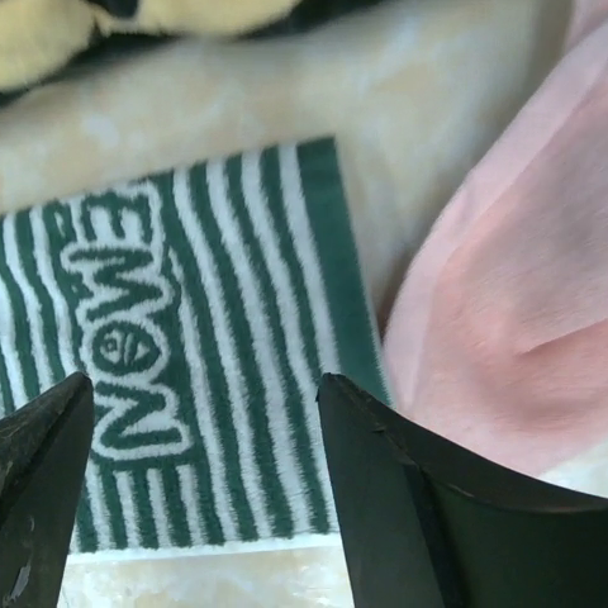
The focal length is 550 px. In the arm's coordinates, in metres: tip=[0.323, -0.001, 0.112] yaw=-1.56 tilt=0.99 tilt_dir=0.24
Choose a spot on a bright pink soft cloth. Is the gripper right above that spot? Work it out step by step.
Bright pink soft cloth: pixel (580, 297)
Where the gripper would land: (285, 372)
Gap right in the image ~ 0.105 m
Gap up in the image ~ 0.027 m
Image right, in the arm's axes = (cos(yaw), sin(yaw)) = (cos(-1.56), sin(-1.56)) = (0.011, -1.000)
Image up, in the arm's axes = (-sin(yaw), cos(yaw)) = (1.000, 0.011)
Move = gap right * image right + gap up * image up = 0.105 * (0.011, -1.000) + 0.027 * (1.000, 0.011) = (0.028, -0.105) m
Target = tip + move = (0.323, -0.001) + (0.028, -0.105) = (0.351, -0.106) m
Distance to move = sqrt(0.028**2 + (-0.105)**2) = 0.109 m
Lined up (within 0.02 m)? 0.109 >= 0.02, so no
